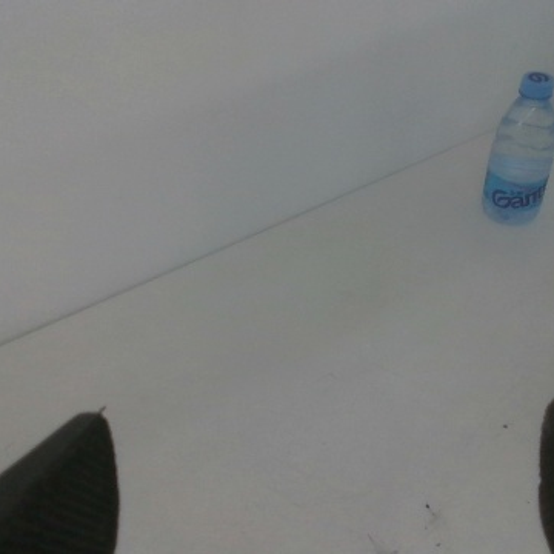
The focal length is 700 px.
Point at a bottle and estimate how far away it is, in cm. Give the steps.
Position in the image: (520, 131)
Edges: (506, 222), (541, 72)
Apparent size = sqrt((541 - 506)^2 + (222 - 72)^2) = 154 px
Actual size ≈ 16.3 cm
Depth = focal length * actual size / apparent size = 700 * 16.3 / 154 = 74.1 cm
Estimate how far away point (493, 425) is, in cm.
57.8
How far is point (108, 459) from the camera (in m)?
0.113
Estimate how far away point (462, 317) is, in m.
0.667
